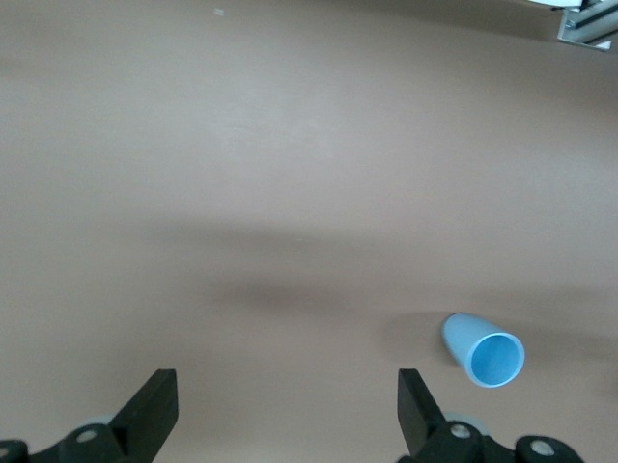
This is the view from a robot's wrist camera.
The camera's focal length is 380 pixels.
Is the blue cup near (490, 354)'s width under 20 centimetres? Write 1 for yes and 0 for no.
1
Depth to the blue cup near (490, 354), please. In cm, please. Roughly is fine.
Around 55 centimetres
